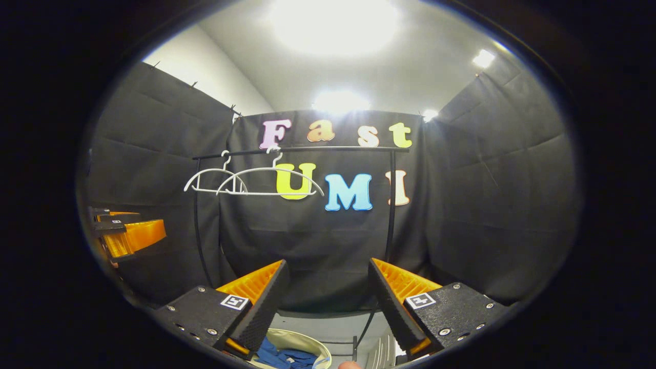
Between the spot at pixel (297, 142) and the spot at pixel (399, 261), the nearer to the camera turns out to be the spot at pixel (399, 261).
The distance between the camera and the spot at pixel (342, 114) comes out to 1324 mm.
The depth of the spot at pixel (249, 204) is 1154 mm.
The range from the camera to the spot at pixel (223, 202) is 1131 mm.
